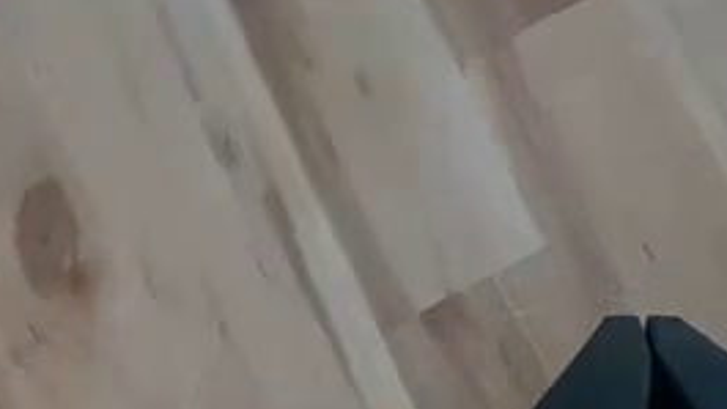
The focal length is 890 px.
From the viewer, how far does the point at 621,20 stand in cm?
20.8

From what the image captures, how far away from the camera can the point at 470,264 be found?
210 mm

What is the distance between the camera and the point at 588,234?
0.664 ft

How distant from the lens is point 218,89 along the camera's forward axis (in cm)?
23.6

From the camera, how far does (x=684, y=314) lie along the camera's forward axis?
19.3 centimetres

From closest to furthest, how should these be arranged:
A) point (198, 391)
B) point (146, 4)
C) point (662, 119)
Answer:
1. point (662, 119)
2. point (198, 391)
3. point (146, 4)

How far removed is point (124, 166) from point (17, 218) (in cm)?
3.0

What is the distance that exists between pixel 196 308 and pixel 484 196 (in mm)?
75

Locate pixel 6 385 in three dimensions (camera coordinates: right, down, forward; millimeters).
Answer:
(-84, 44, 240)

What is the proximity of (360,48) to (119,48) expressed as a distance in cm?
6.3

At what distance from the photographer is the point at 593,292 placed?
0.656 feet

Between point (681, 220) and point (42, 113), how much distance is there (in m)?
0.163

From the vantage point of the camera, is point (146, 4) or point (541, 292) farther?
point (146, 4)

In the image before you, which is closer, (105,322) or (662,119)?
(662,119)

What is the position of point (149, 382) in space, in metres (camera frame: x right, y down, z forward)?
(-0.049, 0.043, 0.229)

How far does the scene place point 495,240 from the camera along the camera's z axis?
209 millimetres

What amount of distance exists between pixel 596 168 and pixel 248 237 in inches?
3.39

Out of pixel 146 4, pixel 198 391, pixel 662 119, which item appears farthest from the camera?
pixel 146 4

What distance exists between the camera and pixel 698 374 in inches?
3.25

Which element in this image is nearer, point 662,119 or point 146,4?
point 662,119

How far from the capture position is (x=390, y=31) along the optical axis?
22.5 cm

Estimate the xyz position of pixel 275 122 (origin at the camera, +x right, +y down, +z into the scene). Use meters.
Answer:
(-0.020, -0.020, 0.230)

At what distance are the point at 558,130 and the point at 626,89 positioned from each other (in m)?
0.019
